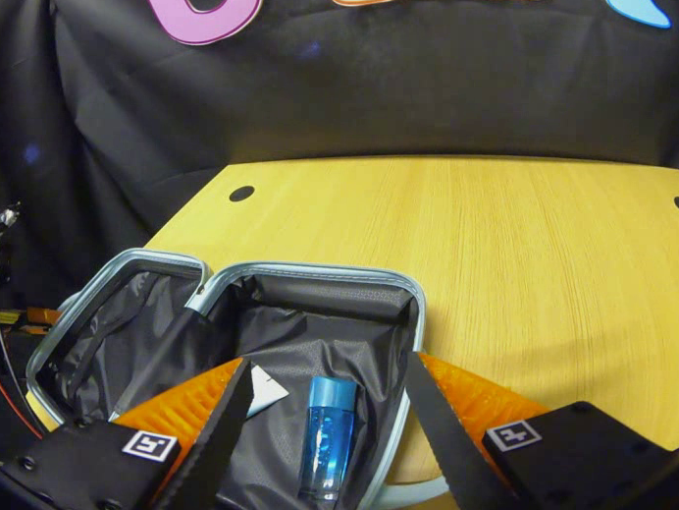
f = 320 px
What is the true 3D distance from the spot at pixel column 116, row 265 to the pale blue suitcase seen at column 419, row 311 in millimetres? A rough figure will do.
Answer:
430 millimetres
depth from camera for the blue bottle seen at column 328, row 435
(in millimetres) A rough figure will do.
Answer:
230 millimetres
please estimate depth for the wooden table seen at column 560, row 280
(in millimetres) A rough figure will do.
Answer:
333 millimetres
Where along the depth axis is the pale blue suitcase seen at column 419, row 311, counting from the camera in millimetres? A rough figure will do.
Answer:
260 millimetres
